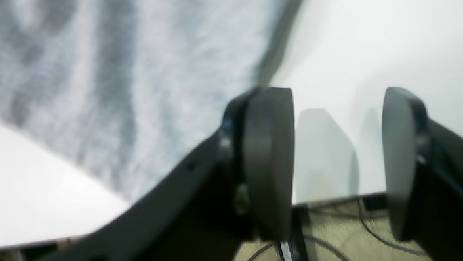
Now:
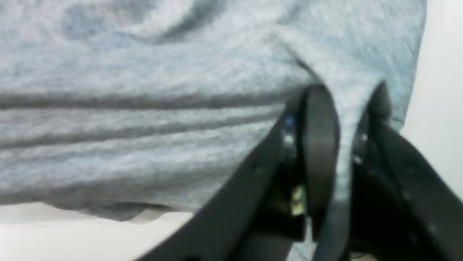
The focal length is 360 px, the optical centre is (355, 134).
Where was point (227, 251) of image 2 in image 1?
on the gripper
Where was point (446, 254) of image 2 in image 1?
on the gripper
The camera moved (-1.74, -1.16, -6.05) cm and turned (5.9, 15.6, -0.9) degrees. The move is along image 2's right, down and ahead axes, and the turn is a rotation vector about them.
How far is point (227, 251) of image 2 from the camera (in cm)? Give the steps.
Same point in image 1: it moves with the camera, so can't triangulate
Depth ≈ 6.1 cm
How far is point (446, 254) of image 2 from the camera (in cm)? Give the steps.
Same point in image 1: it moves with the camera, so can't triangulate
Depth ≈ 6.0 cm
